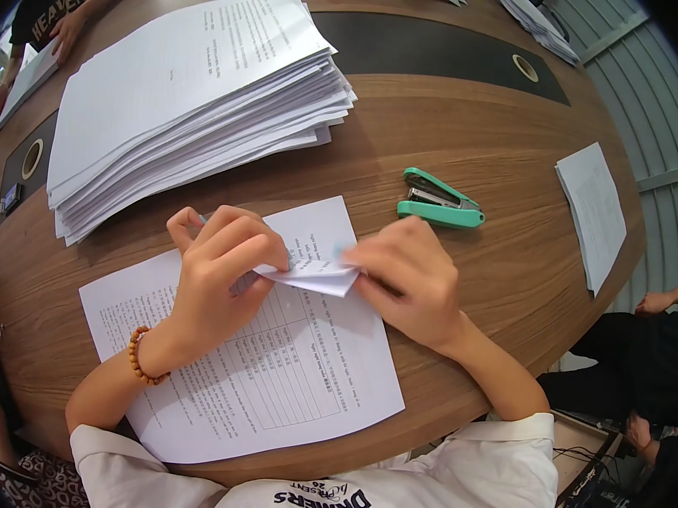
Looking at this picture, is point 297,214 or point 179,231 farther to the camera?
point 297,214

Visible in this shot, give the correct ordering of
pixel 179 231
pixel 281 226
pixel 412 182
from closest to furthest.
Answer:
1. pixel 179 231
2. pixel 281 226
3. pixel 412 182

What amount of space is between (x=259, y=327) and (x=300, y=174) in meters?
0.14

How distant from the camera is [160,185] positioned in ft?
0.59

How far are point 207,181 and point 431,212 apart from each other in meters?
0.21

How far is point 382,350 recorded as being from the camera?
8.72 inches

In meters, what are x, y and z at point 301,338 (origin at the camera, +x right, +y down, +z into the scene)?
(-0.031, 0.071, 0.211)

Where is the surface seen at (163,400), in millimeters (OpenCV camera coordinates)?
(-169, 143, 182)

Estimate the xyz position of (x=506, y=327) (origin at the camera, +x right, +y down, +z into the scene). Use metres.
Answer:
(0.200, 0.086, 0.255)

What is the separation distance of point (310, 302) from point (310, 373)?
2.49 inches

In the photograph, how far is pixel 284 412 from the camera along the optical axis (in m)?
0.20

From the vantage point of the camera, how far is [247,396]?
19.9 cm

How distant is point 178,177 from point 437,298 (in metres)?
0.22

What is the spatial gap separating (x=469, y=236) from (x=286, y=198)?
0.19 meters

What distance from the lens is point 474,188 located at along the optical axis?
0.26 m

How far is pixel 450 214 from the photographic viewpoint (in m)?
0.23

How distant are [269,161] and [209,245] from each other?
110 millimetres

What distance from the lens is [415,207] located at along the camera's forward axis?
223 millimetres

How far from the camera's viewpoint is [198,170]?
7.19 inches

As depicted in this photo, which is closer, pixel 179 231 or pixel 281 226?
pixel 179 231

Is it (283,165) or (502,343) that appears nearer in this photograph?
(283,165)

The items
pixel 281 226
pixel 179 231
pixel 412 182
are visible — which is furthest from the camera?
pixel 412 182

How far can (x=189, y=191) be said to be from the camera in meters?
0.21
